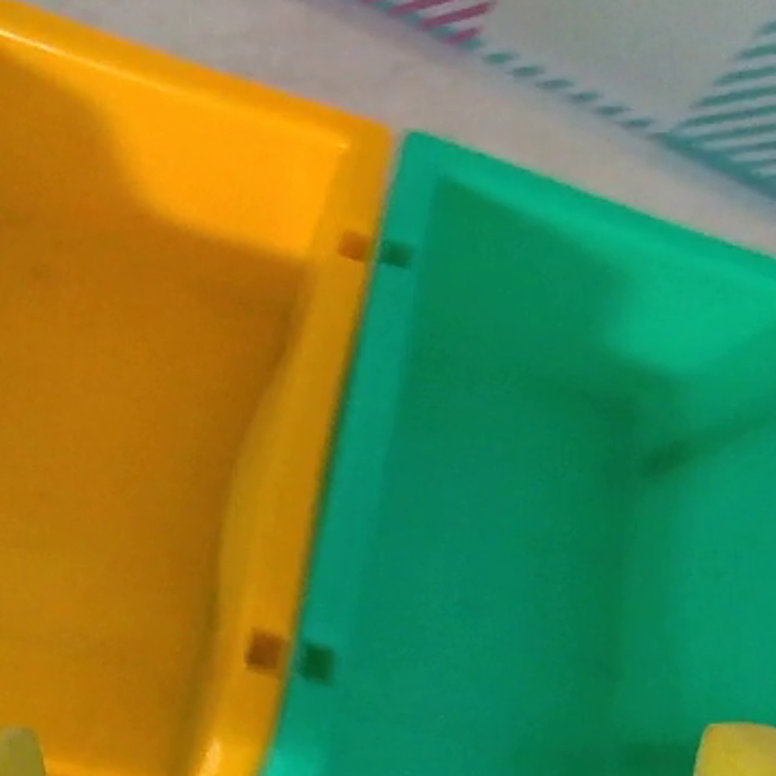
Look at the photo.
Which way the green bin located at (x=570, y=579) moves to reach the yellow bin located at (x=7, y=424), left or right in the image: left.
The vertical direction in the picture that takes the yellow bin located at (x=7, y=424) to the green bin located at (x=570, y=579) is down.
